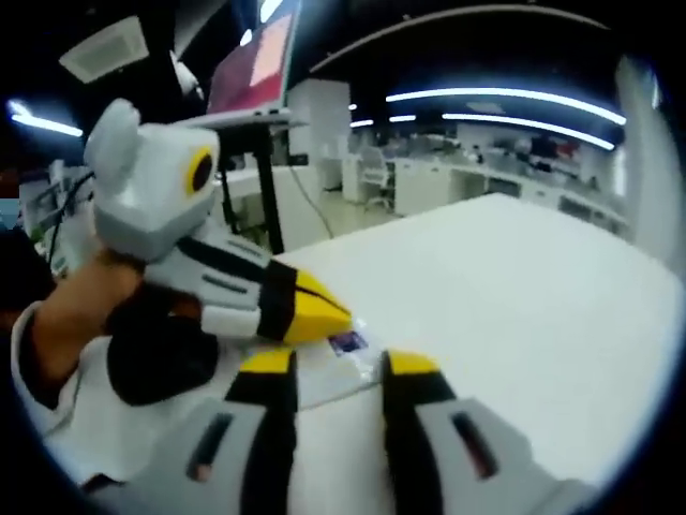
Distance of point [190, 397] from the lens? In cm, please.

9.7 cm.

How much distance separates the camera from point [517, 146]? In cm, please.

323.3 cm.

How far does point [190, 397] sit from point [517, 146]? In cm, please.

546.7 cm.

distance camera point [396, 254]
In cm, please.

26.7 cm.

